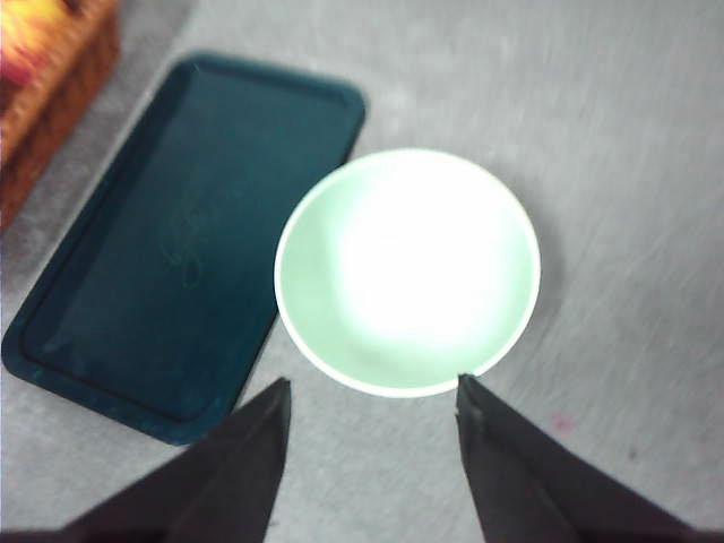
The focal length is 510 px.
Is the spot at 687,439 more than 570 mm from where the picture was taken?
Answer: no
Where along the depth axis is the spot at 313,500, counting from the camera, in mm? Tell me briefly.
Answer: The distance between the lens and the spot at 313,500 is 279 mm.
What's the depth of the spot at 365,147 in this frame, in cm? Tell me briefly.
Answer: The camera is separated from the spot at 365,147 by 35.7 cm.
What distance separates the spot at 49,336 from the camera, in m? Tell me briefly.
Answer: The estimated depth of the spot at 49,336 from the camera is 0.329 m.
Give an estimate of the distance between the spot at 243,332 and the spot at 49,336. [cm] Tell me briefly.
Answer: Straight-line distance, the spot at 243,332 to the spot at 49,336: 12.8 cm.
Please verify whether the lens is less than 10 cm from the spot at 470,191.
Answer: no
